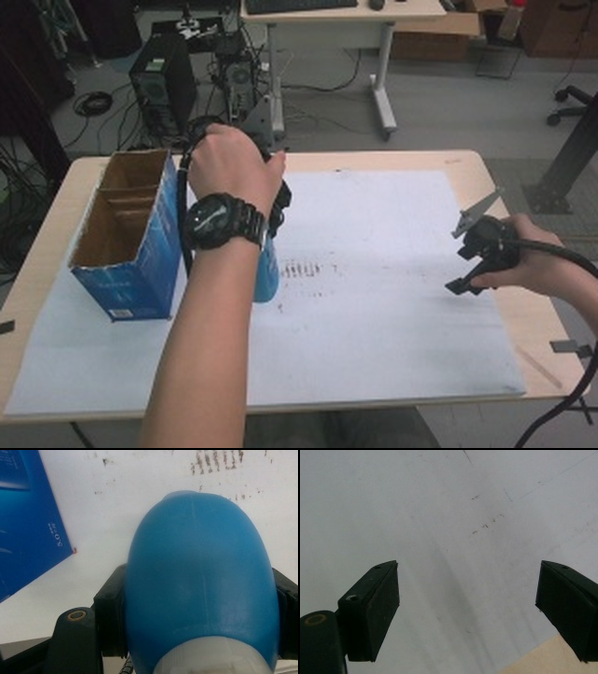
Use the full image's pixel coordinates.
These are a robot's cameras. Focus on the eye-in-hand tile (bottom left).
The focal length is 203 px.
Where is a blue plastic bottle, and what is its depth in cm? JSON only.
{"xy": [201, 576], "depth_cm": 6.9}
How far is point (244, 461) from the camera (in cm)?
27.3
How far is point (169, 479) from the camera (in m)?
0.277
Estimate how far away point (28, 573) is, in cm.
20.7
